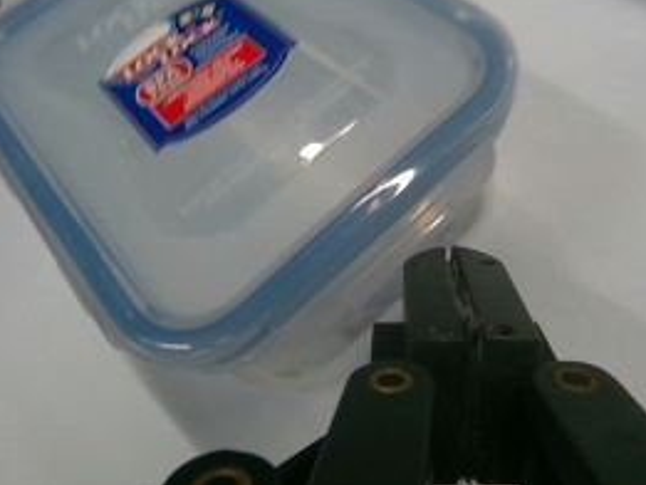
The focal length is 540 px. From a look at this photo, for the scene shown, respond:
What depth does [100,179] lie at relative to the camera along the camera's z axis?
0.12 metres

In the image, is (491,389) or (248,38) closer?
(491,389)

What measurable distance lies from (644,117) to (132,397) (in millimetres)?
159

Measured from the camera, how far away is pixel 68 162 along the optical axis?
0.12m

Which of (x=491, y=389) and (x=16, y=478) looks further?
(x=16, y=478)

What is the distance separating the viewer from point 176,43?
130mm

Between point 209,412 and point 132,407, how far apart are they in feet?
0.07

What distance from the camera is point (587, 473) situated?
51 mm

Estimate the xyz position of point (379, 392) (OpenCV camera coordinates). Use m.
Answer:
(0.007, 0.019, 0.067)

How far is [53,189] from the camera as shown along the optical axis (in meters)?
0.12

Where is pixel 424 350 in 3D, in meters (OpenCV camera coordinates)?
(0.015, 0.015, 0.075)

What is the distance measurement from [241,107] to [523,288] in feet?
0.26

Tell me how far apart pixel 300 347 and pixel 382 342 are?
0.167 ft

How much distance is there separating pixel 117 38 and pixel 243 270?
2.79 inches

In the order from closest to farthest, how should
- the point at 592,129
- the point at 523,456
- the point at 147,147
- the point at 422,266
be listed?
the point at 523,456 → the point at 422,266 → the point at 147,147 → the point at 592,129

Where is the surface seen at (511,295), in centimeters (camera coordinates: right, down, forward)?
(3.1, 0.9, 8.4)

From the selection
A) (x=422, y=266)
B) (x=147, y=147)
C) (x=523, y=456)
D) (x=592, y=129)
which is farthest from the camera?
(x=592, y=129)

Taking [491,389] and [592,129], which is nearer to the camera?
[491,389]

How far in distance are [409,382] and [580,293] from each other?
0.08m

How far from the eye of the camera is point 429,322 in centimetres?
7.9

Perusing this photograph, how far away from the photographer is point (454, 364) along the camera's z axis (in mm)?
75

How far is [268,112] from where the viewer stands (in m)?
0.12

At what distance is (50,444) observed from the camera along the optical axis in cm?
15.1
